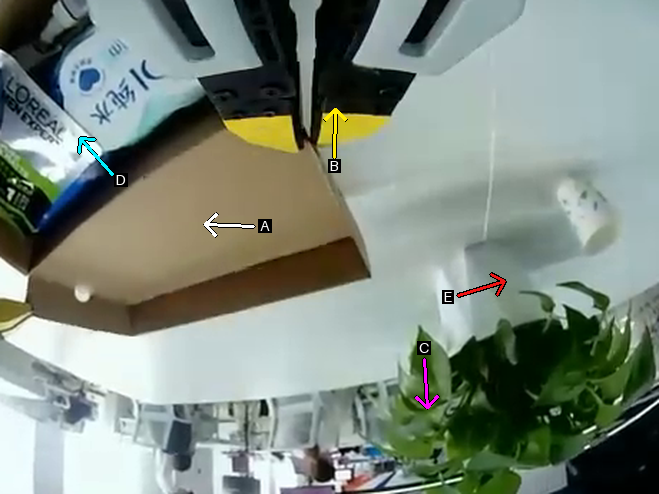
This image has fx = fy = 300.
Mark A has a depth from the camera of 20.4 centimetres.
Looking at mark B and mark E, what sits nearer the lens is mark B.
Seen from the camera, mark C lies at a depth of 33.1 centimetres.
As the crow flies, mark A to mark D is 11.1 centimetres.
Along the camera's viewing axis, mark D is 13.4 centimetres out.
